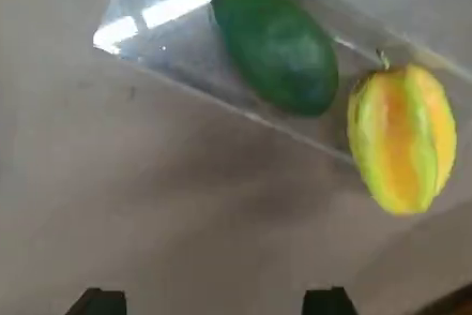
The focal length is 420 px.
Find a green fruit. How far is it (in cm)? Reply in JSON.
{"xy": [282, 54], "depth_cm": 23.6}
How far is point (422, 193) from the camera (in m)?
0.272
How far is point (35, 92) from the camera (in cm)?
30.3
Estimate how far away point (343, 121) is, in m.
0.344
